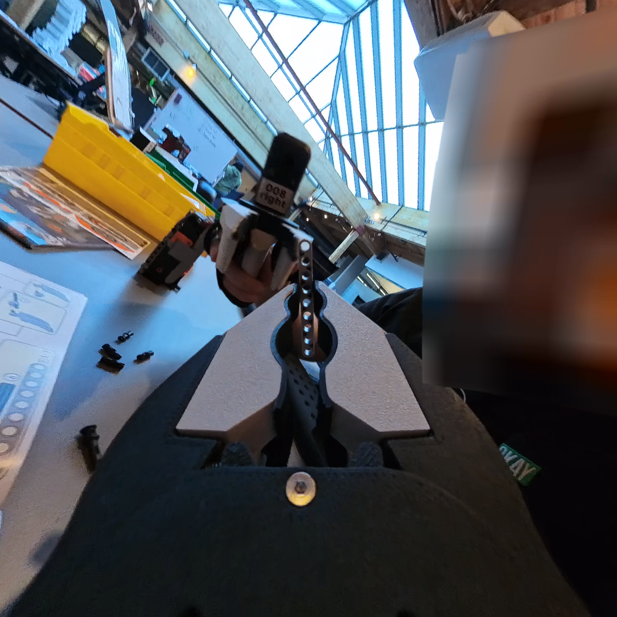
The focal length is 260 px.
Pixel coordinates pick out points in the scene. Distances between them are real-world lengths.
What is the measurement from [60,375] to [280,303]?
0.160 meters

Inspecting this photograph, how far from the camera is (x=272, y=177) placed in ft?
0.970

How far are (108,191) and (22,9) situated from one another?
626.3 centimetres

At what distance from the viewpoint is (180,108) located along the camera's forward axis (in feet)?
10.269

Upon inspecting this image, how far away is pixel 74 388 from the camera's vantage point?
0.538 feet

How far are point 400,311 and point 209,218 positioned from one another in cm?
32.6

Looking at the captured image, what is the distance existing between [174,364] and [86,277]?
0.128 metres

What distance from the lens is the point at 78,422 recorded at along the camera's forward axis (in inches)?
5.90

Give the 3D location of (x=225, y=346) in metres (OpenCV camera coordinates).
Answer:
(-0.029, 0.013, 0.090)

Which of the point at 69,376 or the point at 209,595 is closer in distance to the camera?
the point at 209,595

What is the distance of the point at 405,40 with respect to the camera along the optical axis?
4.278 meters

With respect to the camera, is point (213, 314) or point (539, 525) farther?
point (213, 314)

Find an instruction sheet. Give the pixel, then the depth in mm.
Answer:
(30, 360), 153 mm

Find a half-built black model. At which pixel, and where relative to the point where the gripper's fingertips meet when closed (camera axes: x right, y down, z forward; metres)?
(173, 254), offset (-0.182, -0.059, 0.197)

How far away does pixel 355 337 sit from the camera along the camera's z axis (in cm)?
9.4

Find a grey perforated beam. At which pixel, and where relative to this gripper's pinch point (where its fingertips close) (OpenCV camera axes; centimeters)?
(306,300), offset (0.0, 1.0, -2.2)

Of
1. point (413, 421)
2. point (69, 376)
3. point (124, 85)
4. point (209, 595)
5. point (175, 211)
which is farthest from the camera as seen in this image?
point (124, 85)

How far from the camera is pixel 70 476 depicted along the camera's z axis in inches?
5.04

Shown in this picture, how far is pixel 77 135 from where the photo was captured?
1.352ft

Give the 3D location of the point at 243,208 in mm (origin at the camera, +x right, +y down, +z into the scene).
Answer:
(-61, -94, 242)
